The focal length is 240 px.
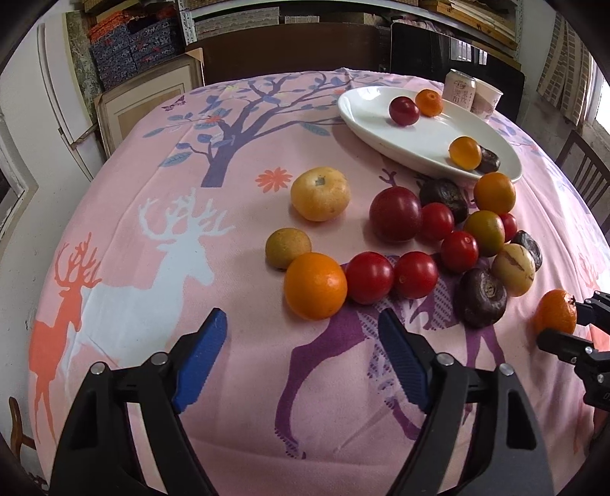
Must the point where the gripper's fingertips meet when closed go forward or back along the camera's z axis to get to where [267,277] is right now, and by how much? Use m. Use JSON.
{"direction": "forward", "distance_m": 0.021}

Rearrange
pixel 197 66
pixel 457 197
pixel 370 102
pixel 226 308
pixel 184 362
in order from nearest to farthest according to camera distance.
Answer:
1. pixel 184 362
2. pixel 226 308
3. pixel 457 197
4. pixel 370 102
5. pixel 197 66

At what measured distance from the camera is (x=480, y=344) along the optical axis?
114mm

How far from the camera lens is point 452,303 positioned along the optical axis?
134 millimetres

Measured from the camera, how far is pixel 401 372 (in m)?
0.083

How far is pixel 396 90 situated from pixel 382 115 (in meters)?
0.084

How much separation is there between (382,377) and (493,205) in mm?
152

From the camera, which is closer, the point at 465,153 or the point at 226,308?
the point at 226,308

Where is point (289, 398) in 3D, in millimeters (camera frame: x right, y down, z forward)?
(-7, 79, 109)

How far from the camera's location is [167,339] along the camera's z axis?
12.5 centimetres

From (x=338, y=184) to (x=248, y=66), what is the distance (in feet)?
3.444

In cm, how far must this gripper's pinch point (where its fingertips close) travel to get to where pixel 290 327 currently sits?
1.2

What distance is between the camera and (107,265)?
0.502 feet

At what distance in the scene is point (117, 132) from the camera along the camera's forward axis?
0.812m

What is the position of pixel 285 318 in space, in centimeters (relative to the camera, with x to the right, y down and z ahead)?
(-1.0, 4.0, 13.6)

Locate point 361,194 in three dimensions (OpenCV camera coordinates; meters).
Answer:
(0.050, -0.049, 0.190)

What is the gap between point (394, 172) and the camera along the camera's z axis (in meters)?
0.205

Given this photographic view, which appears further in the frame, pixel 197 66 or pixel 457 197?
pixel 197 66

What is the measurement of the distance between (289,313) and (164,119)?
43.0 cm

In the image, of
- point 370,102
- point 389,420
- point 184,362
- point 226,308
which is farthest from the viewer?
point 370,102

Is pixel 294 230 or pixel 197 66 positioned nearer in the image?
pixel 294 230

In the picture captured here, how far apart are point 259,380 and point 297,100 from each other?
0.385 m

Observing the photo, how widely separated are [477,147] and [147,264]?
12.84 inches

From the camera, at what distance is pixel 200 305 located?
5.52 inches

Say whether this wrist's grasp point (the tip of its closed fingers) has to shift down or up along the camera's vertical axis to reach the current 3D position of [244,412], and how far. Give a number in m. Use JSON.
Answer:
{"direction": "down", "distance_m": 0.053}

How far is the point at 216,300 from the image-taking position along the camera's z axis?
0.468 ft

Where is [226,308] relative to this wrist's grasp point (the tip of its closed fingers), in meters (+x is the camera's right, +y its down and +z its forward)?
(-0.047, 0.001, 0.009)
